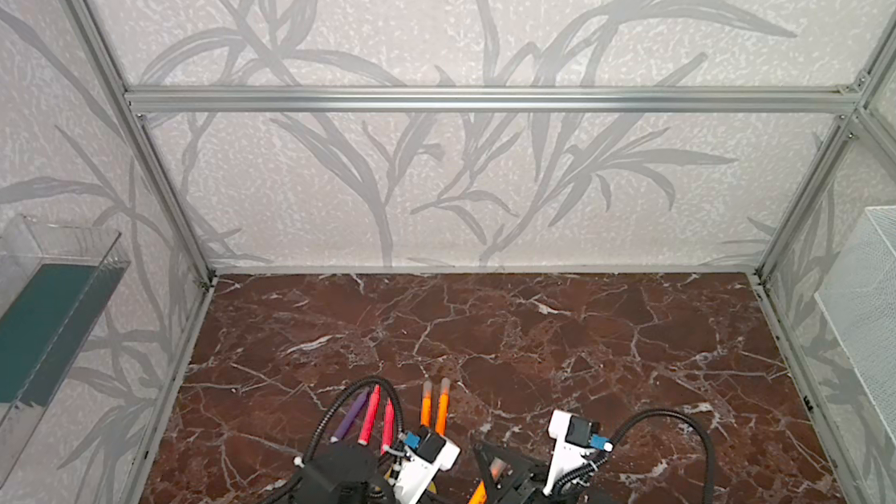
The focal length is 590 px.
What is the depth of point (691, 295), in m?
1.203
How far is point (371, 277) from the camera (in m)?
1.240
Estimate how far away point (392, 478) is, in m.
0.649
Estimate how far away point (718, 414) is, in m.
1.023
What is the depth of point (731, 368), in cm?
109.0
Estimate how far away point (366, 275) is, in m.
1.242
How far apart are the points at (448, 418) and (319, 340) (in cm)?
30.0
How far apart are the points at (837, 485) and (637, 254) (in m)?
0.562
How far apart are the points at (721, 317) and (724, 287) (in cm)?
9.1
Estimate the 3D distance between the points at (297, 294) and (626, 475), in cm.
71.5
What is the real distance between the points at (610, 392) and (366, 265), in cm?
57.6
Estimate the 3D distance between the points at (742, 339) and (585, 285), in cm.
31.5
